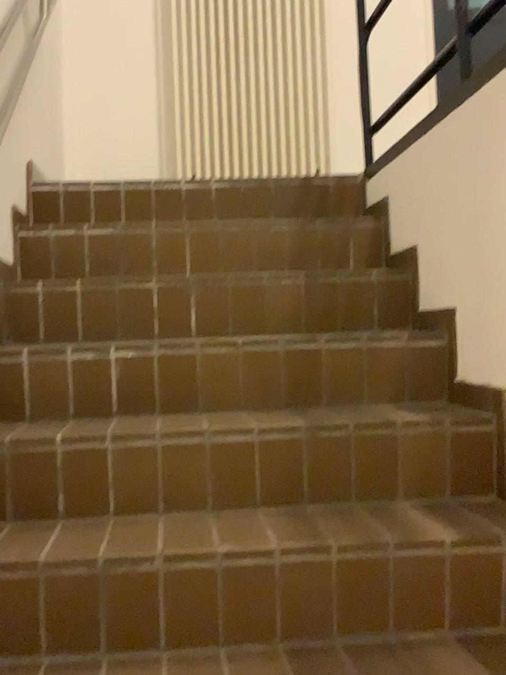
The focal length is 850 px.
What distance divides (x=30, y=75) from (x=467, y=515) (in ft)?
9.17

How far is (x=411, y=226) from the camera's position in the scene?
8.08 ft

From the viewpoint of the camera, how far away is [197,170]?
407cm

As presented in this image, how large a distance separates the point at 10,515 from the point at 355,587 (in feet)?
2.31

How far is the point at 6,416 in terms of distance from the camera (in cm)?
205

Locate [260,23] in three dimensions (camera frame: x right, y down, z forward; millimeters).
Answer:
(39, -1537, 4074)

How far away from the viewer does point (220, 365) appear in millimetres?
2138

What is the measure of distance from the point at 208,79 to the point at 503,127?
2.56m

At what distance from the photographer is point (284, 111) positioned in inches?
160

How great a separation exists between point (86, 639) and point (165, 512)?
0.33 m

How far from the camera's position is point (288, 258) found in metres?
2.66

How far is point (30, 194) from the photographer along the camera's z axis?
3.01m

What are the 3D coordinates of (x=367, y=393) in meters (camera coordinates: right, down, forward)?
(0.29, 0.14, 2.13)

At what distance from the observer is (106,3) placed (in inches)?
163

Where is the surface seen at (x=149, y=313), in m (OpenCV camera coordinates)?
(-0.29, -0.07, 2.34)

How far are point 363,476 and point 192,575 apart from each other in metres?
0.50

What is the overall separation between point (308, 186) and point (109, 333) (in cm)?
118

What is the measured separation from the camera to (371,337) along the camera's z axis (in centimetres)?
223
